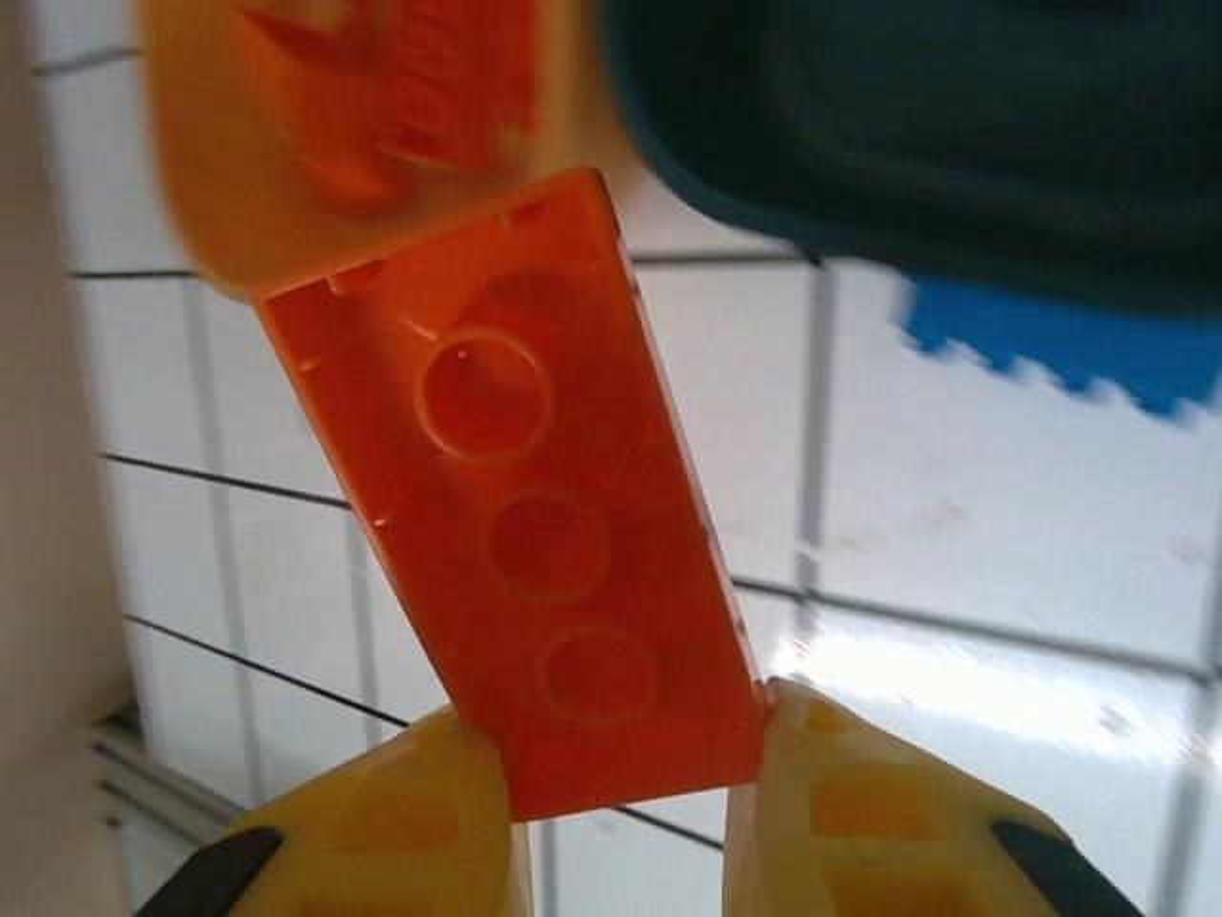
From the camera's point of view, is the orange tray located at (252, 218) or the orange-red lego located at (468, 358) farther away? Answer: orange tray
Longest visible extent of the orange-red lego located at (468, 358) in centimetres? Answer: 5.5
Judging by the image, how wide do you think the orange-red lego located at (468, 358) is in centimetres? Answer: 2.9
